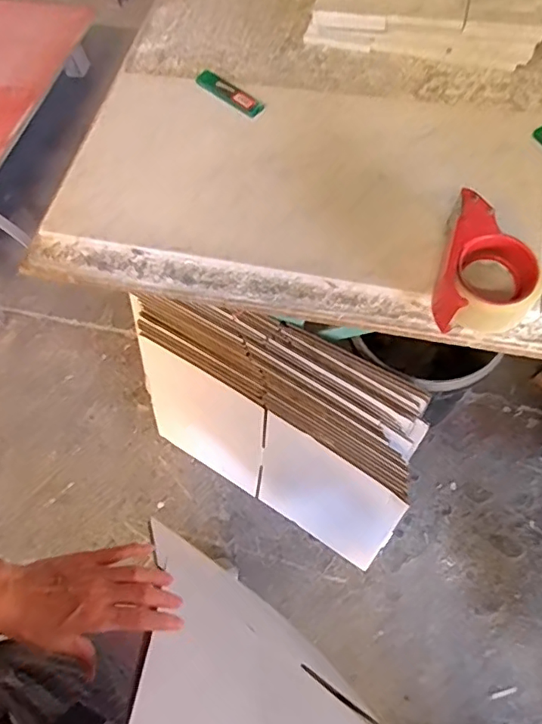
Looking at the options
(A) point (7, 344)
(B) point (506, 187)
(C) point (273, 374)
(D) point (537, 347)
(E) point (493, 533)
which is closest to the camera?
(D) point (537, 347)

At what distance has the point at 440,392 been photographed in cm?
101.6

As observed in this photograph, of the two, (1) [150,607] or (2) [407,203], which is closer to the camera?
(1) [150,607]

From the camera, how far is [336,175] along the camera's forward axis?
0.668m

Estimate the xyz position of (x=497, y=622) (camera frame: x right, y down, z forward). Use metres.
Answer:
(0.496, 0.569, 1.114)

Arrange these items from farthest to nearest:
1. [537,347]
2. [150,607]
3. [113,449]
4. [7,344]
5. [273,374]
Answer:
[7,344] > [113,449] > [273,374] > [537,347] > [150,607]

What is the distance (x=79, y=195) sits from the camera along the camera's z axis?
0.684 meters

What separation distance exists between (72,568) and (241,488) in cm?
82.7

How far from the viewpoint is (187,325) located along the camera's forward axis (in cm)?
108.6

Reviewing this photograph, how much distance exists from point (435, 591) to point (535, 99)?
38.63 inches

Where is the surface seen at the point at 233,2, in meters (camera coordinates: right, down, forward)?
(-0.061, -0.595, 0.876)

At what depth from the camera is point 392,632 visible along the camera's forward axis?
3.698 ft

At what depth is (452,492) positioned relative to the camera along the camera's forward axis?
1.249 meters

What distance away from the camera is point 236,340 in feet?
3.470

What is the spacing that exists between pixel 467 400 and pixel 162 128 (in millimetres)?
1008

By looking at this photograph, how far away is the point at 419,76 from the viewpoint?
74.3 cm

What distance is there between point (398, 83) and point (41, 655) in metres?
0.836

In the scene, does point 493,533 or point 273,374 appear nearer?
point 273,374

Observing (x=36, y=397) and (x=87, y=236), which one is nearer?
(x=87, y=236)

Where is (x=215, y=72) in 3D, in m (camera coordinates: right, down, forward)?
(-0.082, -0.432, 0.787)

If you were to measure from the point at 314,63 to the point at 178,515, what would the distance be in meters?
1.020

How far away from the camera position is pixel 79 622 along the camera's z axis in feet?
1.410

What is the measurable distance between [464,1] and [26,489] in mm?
1399
